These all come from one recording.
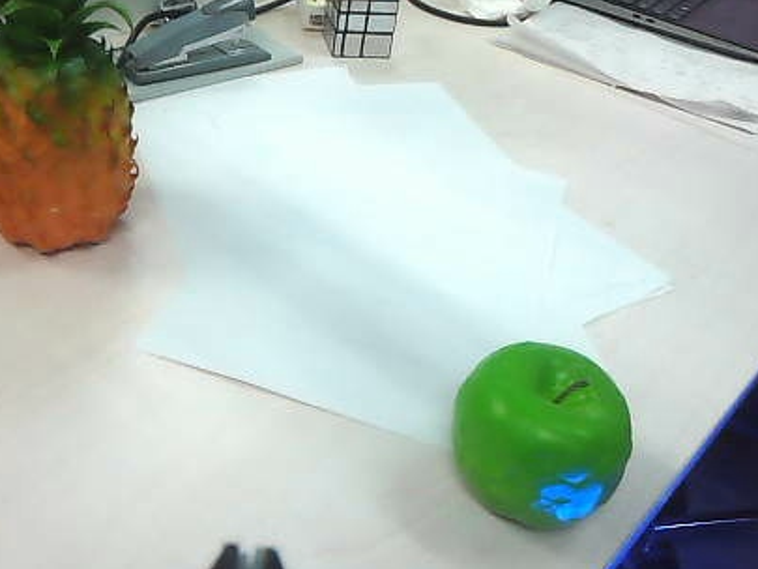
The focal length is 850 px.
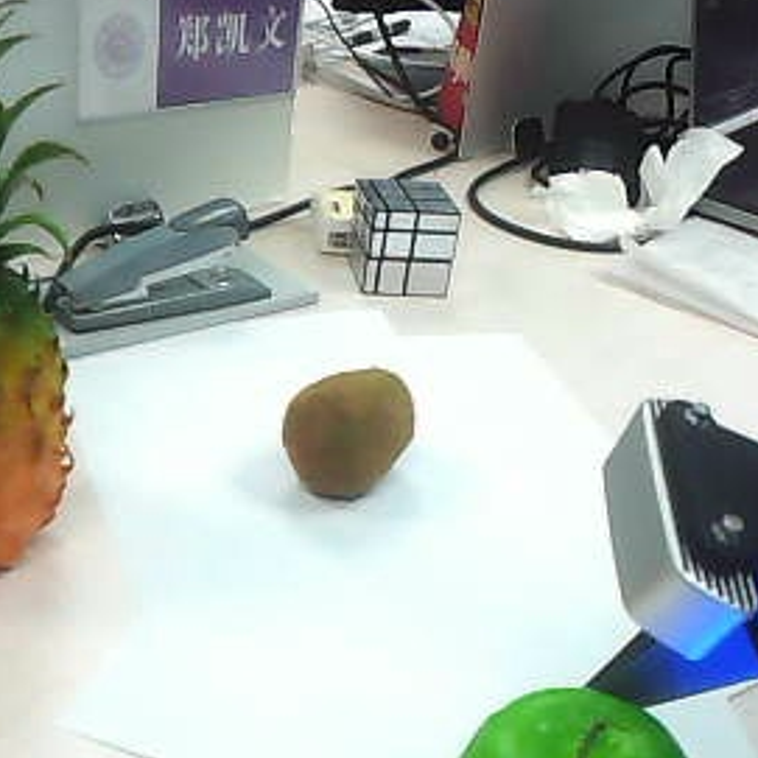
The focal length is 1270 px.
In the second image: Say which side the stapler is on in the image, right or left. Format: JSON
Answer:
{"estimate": "left"}
